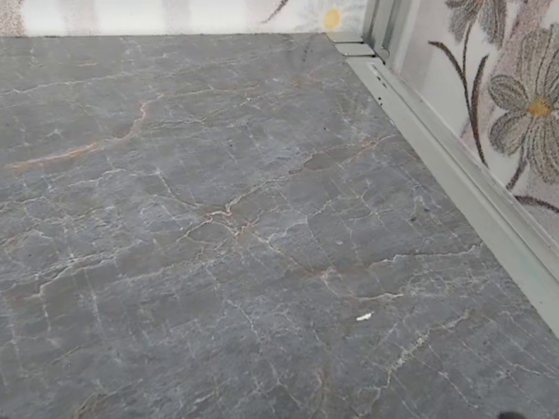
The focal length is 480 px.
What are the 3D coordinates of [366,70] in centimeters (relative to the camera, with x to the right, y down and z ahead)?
(8.6, -13.3, 49.1)

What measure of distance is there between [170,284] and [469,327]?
155 mm

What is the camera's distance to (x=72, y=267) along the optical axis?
24.7 centimetres

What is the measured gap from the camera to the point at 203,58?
1.437 ft

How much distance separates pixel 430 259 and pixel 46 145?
0.844 ft

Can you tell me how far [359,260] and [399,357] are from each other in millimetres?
60

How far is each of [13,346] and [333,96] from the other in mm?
307

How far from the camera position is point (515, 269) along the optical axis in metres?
0.304

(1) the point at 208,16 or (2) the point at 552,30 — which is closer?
(2) the point at 552,30

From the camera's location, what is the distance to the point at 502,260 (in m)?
0.304

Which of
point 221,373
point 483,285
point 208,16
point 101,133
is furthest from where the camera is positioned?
point 208,16

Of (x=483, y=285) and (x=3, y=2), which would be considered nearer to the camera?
(x=483, y=285)

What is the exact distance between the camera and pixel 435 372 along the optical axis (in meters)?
0.239

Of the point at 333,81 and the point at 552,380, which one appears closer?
the point at 552,380

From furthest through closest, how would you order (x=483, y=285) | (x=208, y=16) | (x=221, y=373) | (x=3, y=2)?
1. (x=208, y=16)
2. (x=3, y=2)
3. (x=483, y=285)
4. (x=221, y=373)

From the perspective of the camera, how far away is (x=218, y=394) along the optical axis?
21.3 cm

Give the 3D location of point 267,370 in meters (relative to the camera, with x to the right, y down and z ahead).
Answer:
(-0.007, 0.067, 0.225)

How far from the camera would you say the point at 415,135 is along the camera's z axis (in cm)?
41.1

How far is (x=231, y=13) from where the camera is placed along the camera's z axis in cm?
47.1

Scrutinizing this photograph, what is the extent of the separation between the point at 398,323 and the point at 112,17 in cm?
36.1

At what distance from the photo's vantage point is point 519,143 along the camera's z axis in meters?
0.378

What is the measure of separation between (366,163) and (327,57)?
0.162 m

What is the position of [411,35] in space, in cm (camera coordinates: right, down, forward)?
(12.8, -16.0, 47.8)
